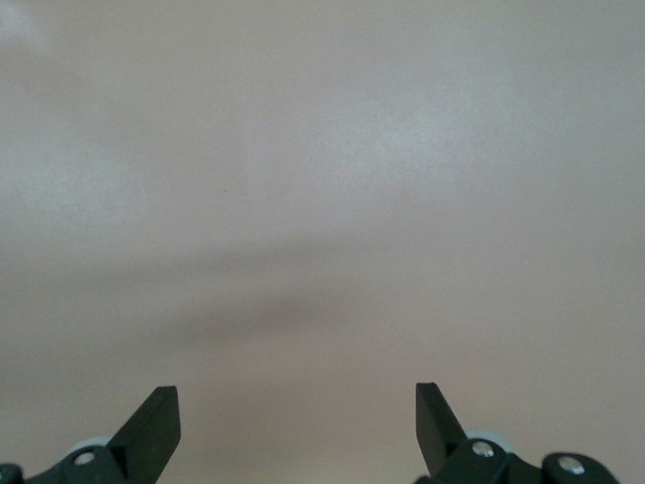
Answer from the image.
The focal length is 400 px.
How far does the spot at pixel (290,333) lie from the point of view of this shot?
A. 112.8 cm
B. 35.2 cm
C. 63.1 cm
C
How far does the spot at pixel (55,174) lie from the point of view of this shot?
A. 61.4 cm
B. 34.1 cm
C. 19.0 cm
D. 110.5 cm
A
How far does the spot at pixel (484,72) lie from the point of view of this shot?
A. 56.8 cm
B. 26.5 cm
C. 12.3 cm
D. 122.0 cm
A
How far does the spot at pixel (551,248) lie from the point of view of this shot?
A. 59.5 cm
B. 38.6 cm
A
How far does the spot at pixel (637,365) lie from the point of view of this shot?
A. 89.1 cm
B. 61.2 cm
B
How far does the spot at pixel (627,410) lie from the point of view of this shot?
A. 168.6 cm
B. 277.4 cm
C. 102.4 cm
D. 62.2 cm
D
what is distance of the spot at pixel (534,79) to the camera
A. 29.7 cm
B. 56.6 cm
B
